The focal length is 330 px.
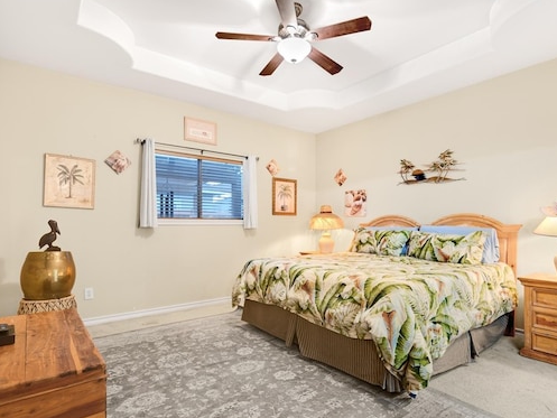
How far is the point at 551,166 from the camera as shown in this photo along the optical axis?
3.04 m

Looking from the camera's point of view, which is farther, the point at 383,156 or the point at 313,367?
the point at 383,156

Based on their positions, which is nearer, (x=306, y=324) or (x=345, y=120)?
(x=306, y=324)

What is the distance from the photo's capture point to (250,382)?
2.20 metres

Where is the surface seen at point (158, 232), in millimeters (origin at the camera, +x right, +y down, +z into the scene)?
(-1428, 282, 3982)

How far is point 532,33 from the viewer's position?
2669 millimetres

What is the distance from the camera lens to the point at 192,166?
4334 millimetres

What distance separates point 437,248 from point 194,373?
8.20ft

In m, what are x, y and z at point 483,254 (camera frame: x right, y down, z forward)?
(1.94, 0.44, 3.08)

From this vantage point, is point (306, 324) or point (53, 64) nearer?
point (306, 324)

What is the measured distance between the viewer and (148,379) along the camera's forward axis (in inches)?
88.5

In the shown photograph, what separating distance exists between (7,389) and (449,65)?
3894 millimetres

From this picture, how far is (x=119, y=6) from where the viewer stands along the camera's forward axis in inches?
108

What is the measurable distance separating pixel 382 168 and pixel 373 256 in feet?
4.77

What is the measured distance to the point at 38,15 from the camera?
2516mm

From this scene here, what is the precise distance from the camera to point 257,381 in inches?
87.4

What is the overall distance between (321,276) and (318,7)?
219 centimetres

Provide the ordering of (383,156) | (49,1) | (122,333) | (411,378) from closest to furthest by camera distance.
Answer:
1. (411,378)
2. (49,1)
3. (122,333)
4. (383,156)

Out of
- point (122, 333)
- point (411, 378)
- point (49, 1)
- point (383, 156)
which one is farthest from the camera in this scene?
point (383, 156)

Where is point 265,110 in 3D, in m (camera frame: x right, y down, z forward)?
(-0.18, -1.33, 4.49)

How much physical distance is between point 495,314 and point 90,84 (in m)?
4.51

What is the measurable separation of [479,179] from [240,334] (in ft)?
9.86

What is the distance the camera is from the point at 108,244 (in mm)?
3638
